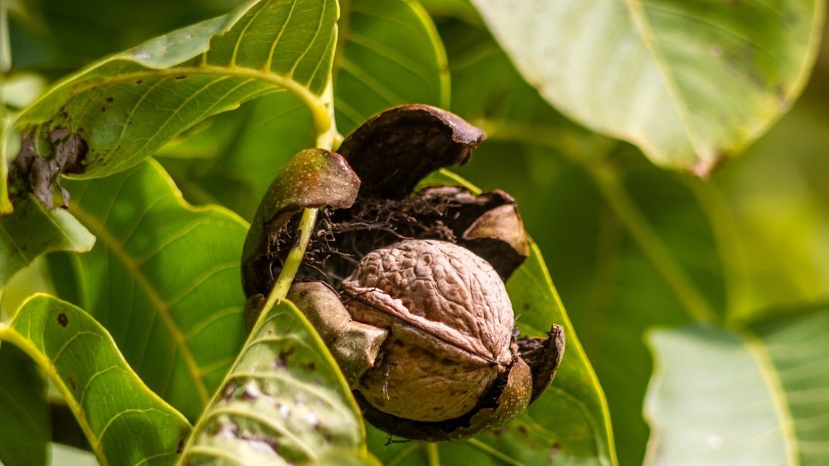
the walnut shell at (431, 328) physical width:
3 centimeters
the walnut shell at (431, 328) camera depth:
25 centimeters
